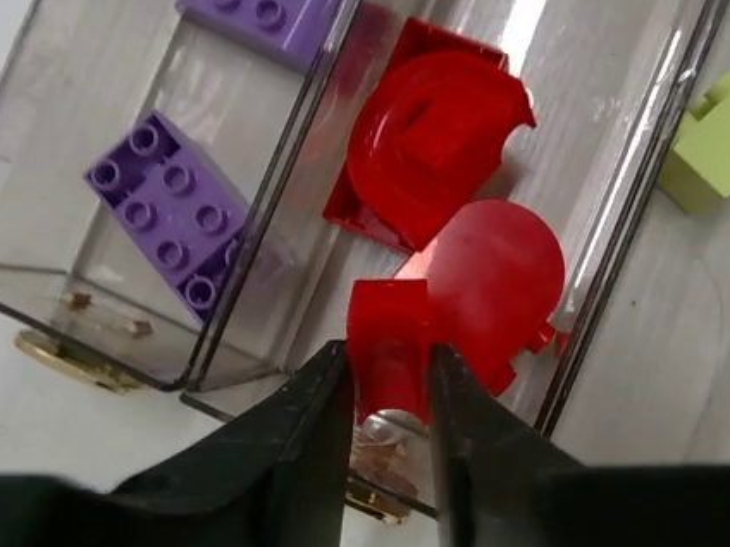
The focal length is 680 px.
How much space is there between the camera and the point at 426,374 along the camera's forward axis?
0.465 feet

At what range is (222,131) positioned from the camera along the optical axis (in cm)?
22.9

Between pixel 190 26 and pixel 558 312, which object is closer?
pixel 558 312

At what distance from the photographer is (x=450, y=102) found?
172mm

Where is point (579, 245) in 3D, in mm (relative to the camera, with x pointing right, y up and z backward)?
(66, 9, -204)

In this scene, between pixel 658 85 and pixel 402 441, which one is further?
pixel 658 85

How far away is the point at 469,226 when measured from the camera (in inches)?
6.89

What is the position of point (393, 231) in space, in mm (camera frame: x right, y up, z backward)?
(8, 11, -181)

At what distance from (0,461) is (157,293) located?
8.1cm

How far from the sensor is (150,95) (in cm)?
23.4

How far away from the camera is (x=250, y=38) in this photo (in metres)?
0.213

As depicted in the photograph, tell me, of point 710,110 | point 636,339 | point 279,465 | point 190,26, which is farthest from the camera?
point 190,26

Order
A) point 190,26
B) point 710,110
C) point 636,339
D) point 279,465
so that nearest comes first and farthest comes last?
point 279,465
point 710,110
point 636,339
point 190,26

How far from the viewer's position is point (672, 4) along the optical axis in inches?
8.02

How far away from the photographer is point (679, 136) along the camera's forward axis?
172mm

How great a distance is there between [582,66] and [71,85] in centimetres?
17.2

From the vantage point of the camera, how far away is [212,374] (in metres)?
0.165

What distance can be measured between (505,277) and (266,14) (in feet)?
0.357

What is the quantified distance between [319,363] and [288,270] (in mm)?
80

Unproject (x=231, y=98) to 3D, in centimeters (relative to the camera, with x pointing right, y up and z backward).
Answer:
(-4.4, 5.8, -22.9)

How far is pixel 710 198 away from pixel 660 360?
0.170 feet
